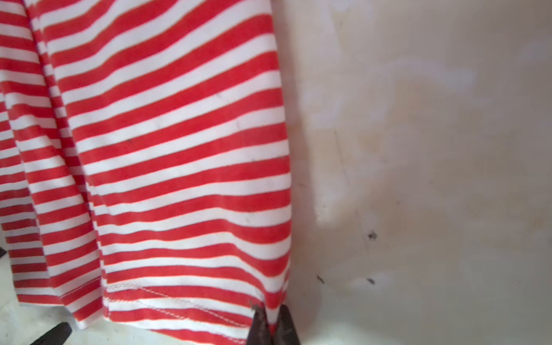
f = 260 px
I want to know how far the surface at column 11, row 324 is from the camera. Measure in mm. about 250 mm
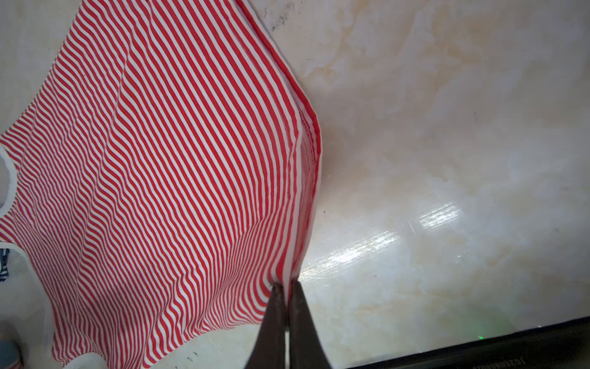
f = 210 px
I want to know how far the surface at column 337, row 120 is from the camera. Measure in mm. about 174 mm
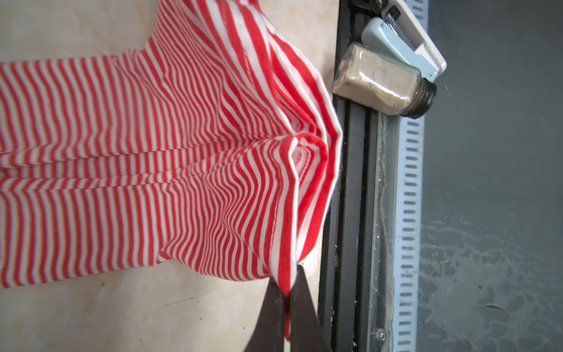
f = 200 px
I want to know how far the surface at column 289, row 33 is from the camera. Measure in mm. about 245 mm
